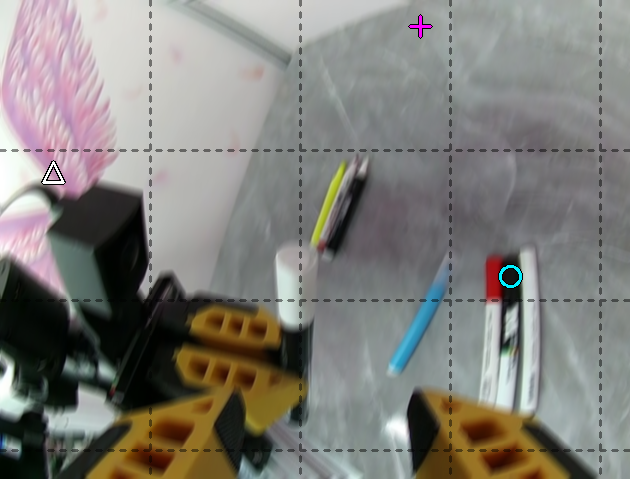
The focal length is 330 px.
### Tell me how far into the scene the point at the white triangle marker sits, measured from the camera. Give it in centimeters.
48.2 cm

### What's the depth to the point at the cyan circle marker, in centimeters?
25.0 cm

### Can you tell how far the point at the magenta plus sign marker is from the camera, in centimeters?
42.3 cm

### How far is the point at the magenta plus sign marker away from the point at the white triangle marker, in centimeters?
73.3 cm

